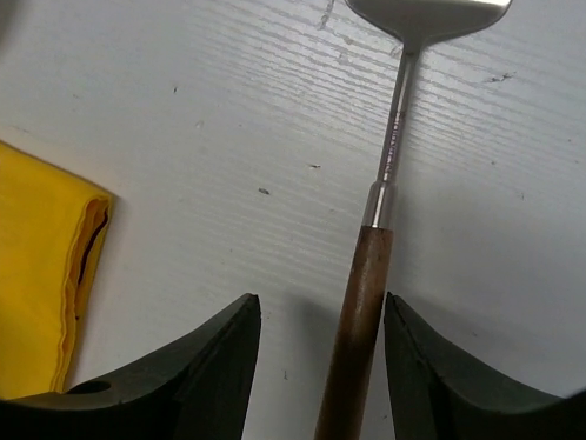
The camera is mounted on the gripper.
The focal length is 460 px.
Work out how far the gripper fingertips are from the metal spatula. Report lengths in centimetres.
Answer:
10.6 centimetres.
